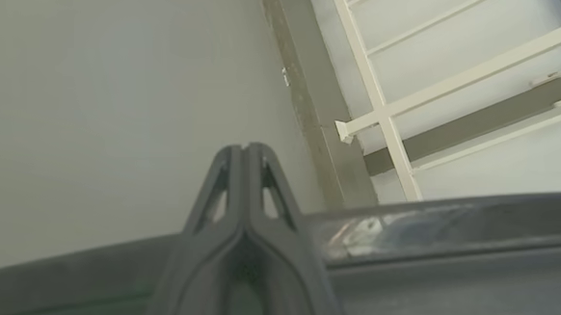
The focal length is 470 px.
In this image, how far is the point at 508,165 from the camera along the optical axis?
110.5 centimetres

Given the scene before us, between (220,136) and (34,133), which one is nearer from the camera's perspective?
(34,133)

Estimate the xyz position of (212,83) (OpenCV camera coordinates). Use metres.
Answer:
(-0.148, -0.159, 1.005)

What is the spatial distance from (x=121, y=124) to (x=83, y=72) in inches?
4.24

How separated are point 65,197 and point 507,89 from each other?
933mm

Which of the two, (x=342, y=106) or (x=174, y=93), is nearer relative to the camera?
(x=174, y=93)

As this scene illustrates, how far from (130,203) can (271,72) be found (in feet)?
1.954

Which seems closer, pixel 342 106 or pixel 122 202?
pixel 122 202

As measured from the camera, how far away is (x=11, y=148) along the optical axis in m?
0.629

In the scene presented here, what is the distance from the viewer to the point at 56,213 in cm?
65.8

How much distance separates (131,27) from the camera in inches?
33.94

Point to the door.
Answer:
(509,279)

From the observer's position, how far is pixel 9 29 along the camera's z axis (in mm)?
667

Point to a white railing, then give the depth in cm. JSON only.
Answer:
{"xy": [376, 59], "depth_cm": 115.9}

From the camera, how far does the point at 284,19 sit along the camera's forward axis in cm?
120.2

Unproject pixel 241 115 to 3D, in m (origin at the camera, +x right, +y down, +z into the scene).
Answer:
(-0.089, -0.094, 1.050)

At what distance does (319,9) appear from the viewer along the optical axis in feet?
4.174

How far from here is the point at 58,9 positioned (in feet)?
2.454

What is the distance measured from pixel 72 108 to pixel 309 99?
59.7 centimetres
